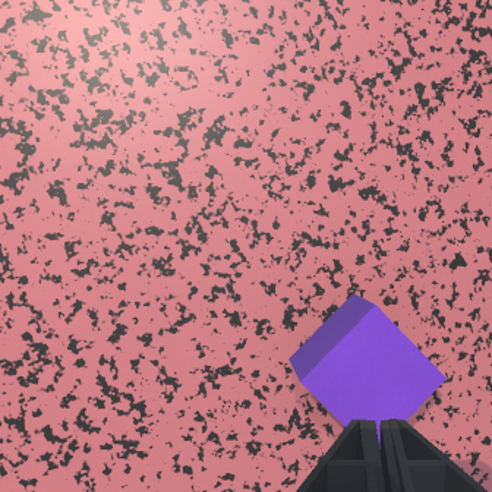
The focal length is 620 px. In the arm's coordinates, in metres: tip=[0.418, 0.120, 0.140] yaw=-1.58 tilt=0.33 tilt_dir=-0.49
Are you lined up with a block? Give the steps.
Block: at (365, 366)
Spot straight below the gripper: (342, 390)
Gap right in the picture ≈ 0.007 m
Gap up in the picture ≈ 0.006 m
Picture right, in the arm's axes = (cos(yaw), sin(yaw)) = (cos(-1.58), sin(-1.58)) = (-0.009, -1.000)
Picture up, in the arm's axes = (-sin(yaw), cos(yaw)) = (1.000, -0.009)
Move = gap right × picture right + gap up × picture up = 0.007 × (-0.009, -1.000) + 0.006 × (1.000, -0.009) = (0.006, -0.007) m
Goal = tip + move = (0.418, 0.120) + (0.006, -0.007) = (0.424, 0.113) m
Distance to move = √(0.006² + (-0.007)²) = 0.009 m
Lined up (within 0.02 m)? 0.009 < 0.02, so yes
